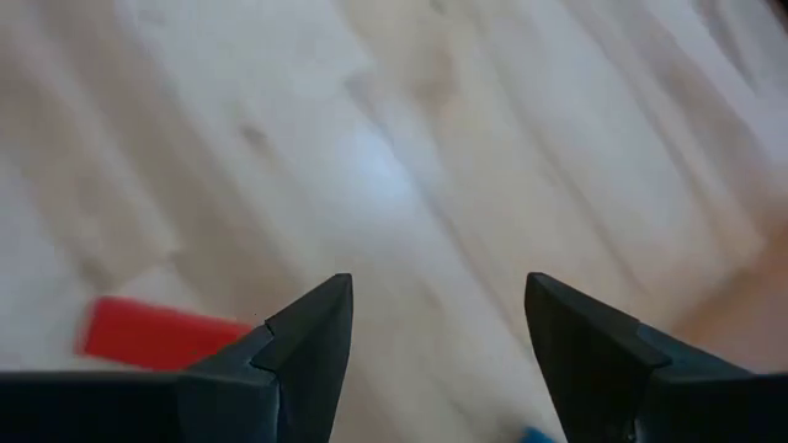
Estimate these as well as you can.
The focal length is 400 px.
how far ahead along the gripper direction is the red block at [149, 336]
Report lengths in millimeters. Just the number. 57
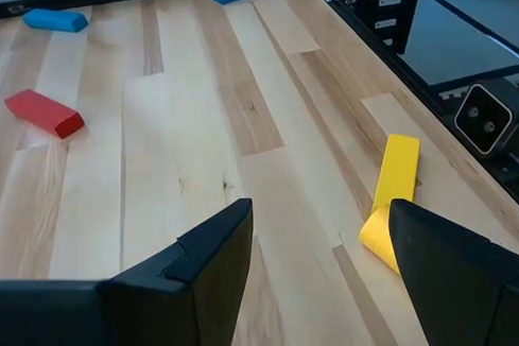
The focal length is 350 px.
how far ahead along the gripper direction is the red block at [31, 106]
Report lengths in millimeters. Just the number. 211
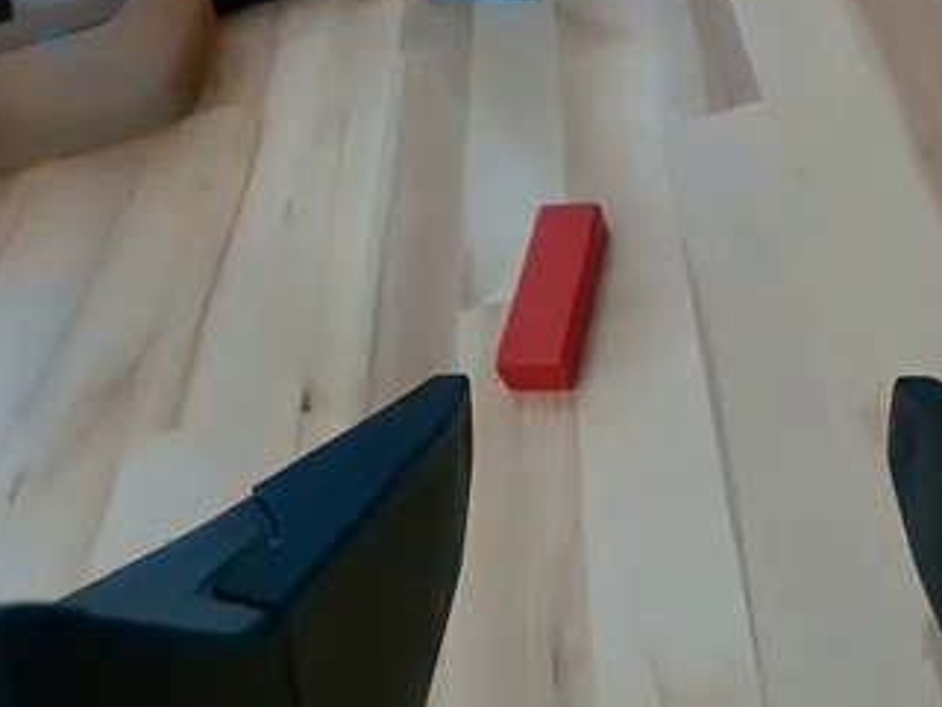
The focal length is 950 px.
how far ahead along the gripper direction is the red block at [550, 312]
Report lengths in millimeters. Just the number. 204
